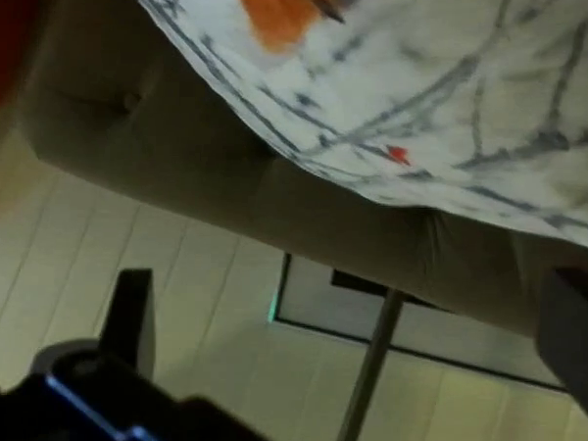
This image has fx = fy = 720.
Pixel (x=249, y=14) is at a depth of 41 cm.
Pixel (x=141, y=32) is at a depth of 78 cm.
The bird pillow at (x=466, y=61) is at a depth of 37 cm.
Pixel (x=27, y=312) is at a depth of 114 cm.
Pixel (x=330, y=326) is at a depth of 110 cm.
Pixel (x=194, y=277) is at a depth of 113 cm.
